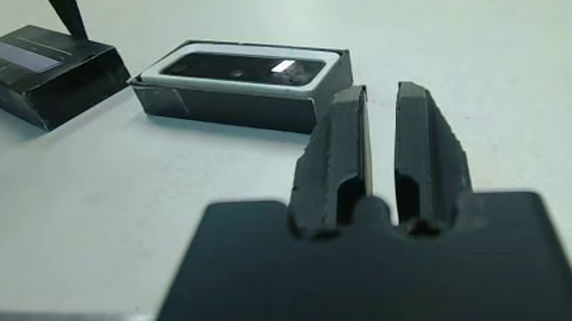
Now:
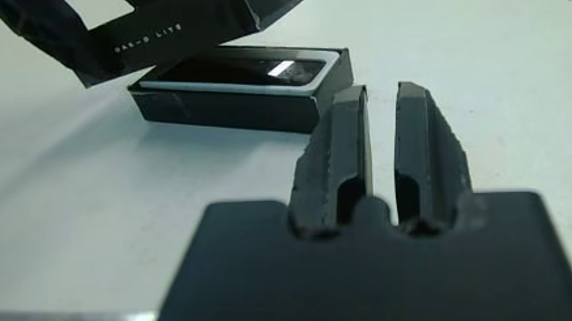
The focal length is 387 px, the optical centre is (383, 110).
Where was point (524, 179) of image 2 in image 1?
[520, 184]
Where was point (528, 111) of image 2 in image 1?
[525, 120]
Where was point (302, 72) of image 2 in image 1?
[302, 72]
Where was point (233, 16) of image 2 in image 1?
moved
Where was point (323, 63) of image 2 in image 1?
[323, 64]
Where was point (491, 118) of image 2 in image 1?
[488, 125]
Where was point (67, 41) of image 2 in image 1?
moved
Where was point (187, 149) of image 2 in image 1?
[185, 145]
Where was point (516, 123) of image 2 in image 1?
[512, 131]
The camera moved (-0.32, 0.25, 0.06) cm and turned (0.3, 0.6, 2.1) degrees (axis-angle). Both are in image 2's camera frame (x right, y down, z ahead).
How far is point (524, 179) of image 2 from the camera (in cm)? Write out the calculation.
Match in image 1: (520, 184)
Lens distortion: small
Corrected for the turn = (520, 184) rotated by (-0.3, -0.6, -2.1) degrees = (518, 181)
Parallax in x = 518 − 524 = -6 px, too small to triangulate
Estimated depth ≈ 15.3 cm
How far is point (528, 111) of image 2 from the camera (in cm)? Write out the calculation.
Match in image 1: (525, 120)
Lens distortion: small
Corrected for the turn = (525, 120) rotated by (-0.3, -0.6, -2.1) degrees = (521, 117)
Parallax in x = 521 − 528 = -7 px, too small to triangulate
Estimated depth ≈ 18.6 cm
